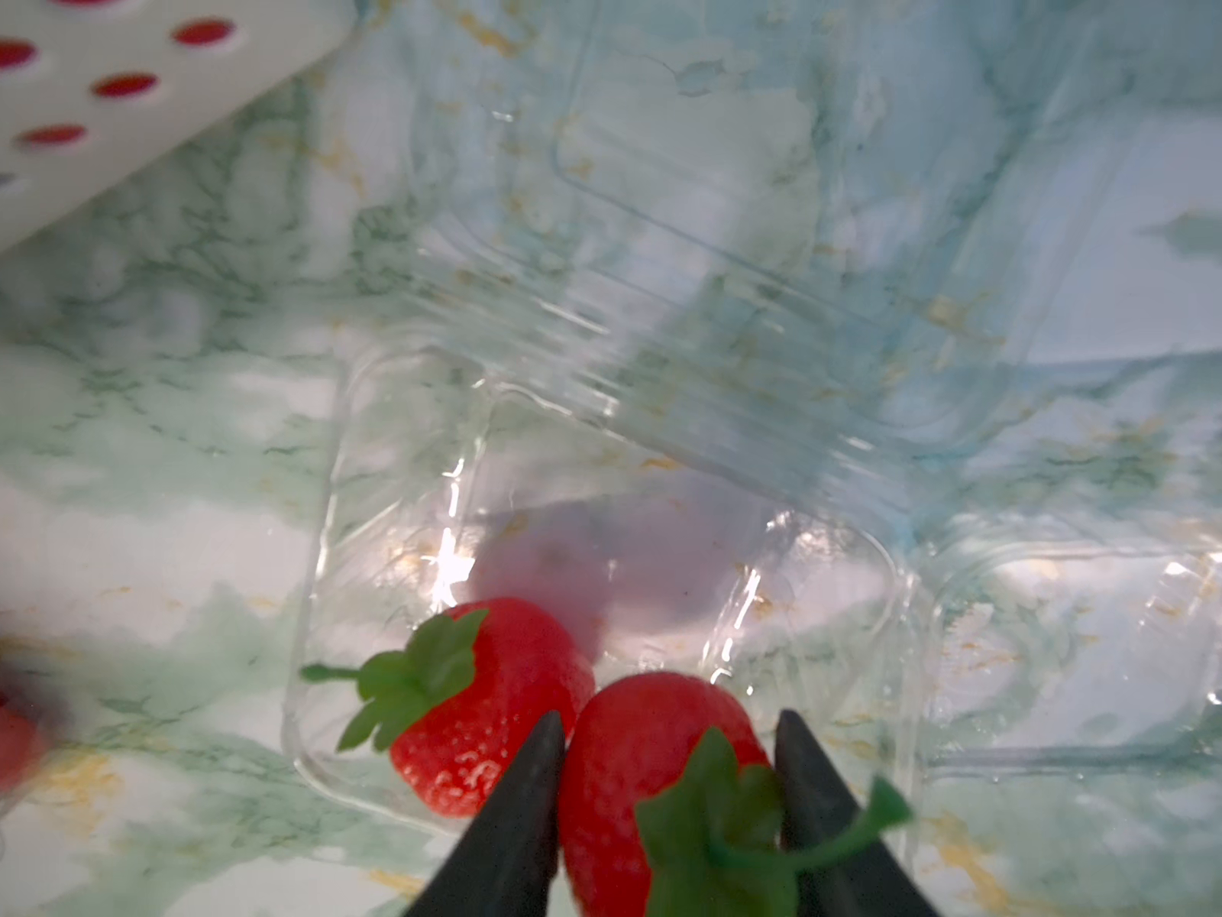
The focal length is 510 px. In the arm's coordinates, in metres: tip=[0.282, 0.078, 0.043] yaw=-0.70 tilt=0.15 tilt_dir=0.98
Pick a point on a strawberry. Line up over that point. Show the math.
Strawberry: at (638, 763)
Where the gripper would land: (650, 743)
Gap right in the image ~ -0.001 m
Gap up in the image ~ 0.012 m (measured in the arm's xy plane; from this camera angle, the point appears below the landing spot)
Image right, in the arm's axes = (cos(yaw), sin(yaw)) = (cos(-0.70), sin(-0.70)) = (0.765, -0.644)
Image up, in the arm's axes = (-sin(yaw), cos(yaw)) = (0.644, 0.765)
Move = gap right * image right + gap up * image up = -0.001 * (0.765, -0.644) + 0.012 * (0.644, 0.765) = (0.007, 0.010) m
Target = tip + move = (0.282, 0.078) + (0.007, 0.010) = (0.289, 0.088) m
Length of the move = sqrt(0.007**2 + 0.010**2) = 0.012 m
Lined up to begin with (within 0.02 m)? 0.012 < 0.02, so yes
